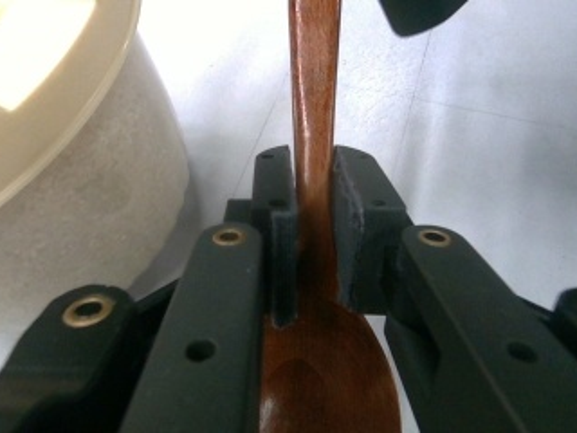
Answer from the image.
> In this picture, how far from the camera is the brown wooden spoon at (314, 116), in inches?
About 3.8 in
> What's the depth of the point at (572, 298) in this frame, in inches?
About 2.7 in
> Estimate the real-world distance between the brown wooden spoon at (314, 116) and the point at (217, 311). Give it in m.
About 0.057 m
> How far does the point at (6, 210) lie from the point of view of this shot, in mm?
About 117 mm
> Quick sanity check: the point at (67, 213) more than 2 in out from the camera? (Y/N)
Y
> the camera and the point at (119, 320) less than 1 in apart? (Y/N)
N
